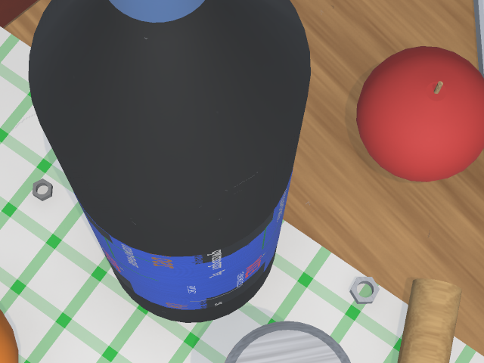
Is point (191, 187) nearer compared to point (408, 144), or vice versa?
point (191, 187)

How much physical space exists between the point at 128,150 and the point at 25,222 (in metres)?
0.264

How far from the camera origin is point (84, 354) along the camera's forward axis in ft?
1.755

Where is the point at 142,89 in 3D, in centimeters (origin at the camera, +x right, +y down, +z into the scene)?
(-2.7, -2.5, 28.7)

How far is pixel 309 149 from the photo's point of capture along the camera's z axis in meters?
0.570

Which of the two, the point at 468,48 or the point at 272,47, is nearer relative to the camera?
the point at 272,47

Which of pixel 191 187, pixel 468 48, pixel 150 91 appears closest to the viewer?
pixel 150 91

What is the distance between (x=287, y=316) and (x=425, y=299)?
0.071 metres

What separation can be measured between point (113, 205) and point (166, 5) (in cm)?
9.7

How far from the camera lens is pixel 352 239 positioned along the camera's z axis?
556 mm

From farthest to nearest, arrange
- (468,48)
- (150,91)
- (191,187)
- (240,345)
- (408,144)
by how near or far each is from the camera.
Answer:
(468,48) > (408,144) > (240,345) > (191,187) > (150,91)

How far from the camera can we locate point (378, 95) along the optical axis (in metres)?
0.522

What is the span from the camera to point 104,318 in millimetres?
540

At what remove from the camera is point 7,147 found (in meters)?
0.566

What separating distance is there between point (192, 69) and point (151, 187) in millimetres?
46

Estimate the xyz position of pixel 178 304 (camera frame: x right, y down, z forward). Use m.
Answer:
(-0.029, 0.057, 0.489)

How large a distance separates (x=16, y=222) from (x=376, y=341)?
19.7 centimetres

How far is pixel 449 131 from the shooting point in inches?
20.13

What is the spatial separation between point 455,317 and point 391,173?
0.263 ft

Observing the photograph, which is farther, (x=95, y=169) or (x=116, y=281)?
(x=116, y=281)

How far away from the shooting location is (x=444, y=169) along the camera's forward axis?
525 mm

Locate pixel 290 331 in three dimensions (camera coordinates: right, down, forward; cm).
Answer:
(1.9, 5.7, 40.5)

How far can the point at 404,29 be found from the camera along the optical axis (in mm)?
591
